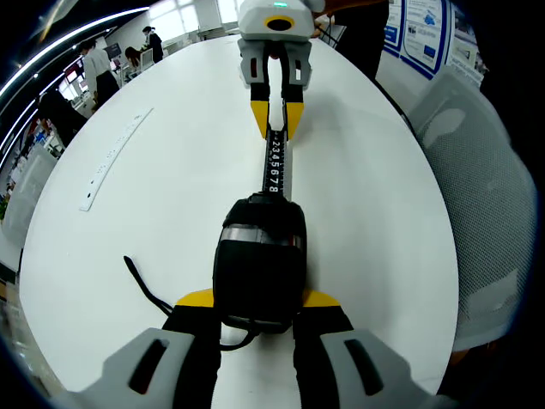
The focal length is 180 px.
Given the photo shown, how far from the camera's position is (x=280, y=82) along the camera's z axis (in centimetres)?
34.6

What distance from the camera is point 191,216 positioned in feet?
0.599

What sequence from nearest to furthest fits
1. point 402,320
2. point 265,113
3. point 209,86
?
point 402,320
point 265,113
point 209,86

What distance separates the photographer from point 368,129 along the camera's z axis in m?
0.255

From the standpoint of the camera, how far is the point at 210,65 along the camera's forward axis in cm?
48.2

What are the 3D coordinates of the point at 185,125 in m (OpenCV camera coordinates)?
(-0.151, -0.140, 0.272)

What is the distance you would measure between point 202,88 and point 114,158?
10.34 inches

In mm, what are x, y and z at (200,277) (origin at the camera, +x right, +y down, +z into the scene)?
(-67, 68, 150)

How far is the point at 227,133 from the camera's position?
0.820ft

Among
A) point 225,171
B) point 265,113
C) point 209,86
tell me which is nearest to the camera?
point 265,113

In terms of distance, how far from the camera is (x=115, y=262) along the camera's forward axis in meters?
0.152

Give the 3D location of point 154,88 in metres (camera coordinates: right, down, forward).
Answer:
(-0.403, -0.405, 0.433)

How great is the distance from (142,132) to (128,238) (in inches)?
9.52

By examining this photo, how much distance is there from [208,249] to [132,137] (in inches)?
12.71

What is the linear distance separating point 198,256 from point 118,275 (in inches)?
4.63

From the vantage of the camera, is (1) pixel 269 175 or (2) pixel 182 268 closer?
(2) pixel 182 268

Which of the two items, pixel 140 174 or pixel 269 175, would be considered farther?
pixel 140 174

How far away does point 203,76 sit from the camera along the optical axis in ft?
1.358

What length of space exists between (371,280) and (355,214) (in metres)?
0.071

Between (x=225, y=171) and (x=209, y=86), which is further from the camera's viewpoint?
(x=209, y=86)

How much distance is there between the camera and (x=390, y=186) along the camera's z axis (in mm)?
197

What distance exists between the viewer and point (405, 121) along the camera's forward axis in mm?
281

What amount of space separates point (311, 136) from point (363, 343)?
9.64 inches
